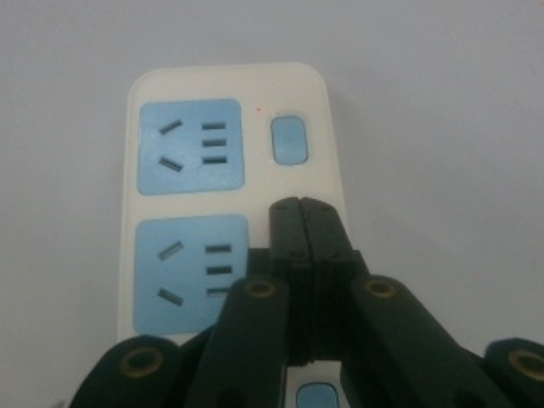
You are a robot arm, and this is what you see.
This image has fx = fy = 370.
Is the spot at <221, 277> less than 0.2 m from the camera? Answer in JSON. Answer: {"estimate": true}
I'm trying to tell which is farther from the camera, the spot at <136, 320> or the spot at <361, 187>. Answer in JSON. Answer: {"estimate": "spot at <361, 187>"}
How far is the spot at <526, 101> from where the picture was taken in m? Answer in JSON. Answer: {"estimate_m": 0.168}
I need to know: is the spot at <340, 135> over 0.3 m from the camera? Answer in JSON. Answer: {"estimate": false}
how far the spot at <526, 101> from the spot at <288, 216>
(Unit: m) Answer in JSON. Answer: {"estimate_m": 0.144}
